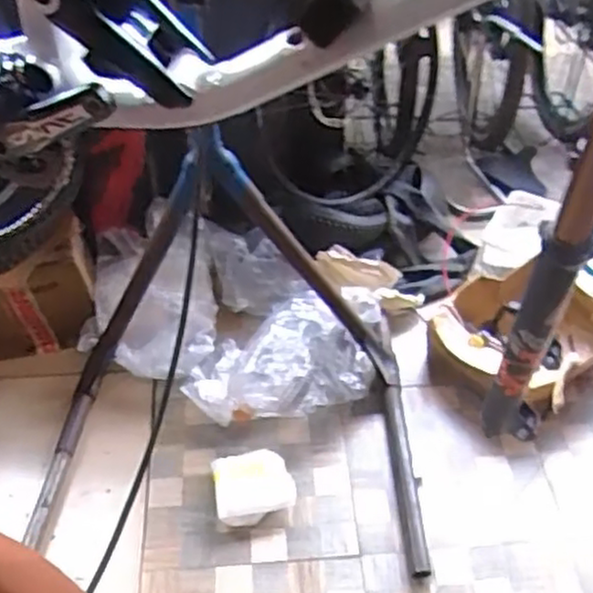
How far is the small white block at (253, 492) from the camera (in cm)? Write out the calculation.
Edges: (214, 488), (296, 488)
Actual size ≈ 16.0 cm
Size in the image = 296 - 214 = 82 px
Focal length ≈ 720 px
Depth = focal length * actual size / size in the image = 720 * 16.0 / 82 = 140.5 cm
